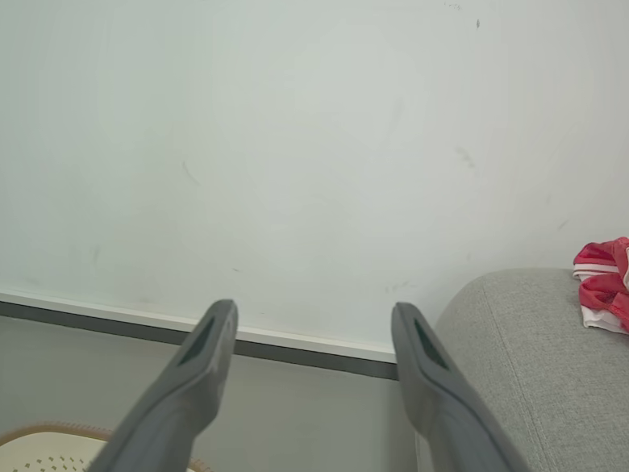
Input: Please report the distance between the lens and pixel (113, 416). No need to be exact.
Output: roughly 63 centimeters
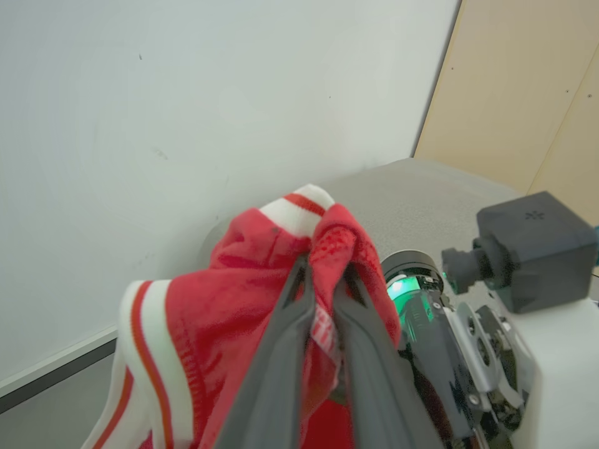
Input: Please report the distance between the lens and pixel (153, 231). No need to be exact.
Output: roughly 65 centimeters
